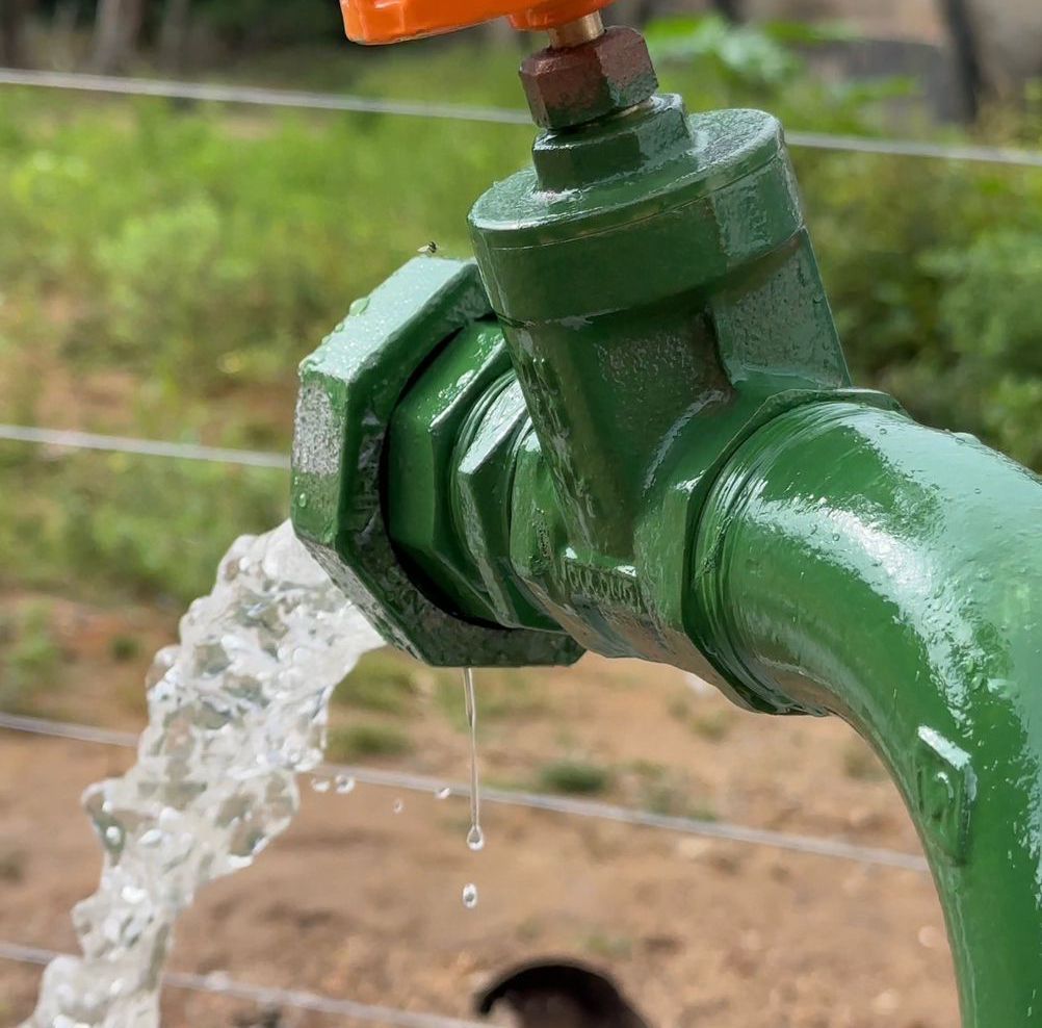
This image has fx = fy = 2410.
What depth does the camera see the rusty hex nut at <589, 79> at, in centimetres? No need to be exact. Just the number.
40

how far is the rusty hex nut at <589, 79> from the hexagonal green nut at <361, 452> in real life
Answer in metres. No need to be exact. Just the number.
0.10

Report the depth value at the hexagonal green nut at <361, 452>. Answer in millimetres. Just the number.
465

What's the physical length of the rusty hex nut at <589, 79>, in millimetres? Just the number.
21

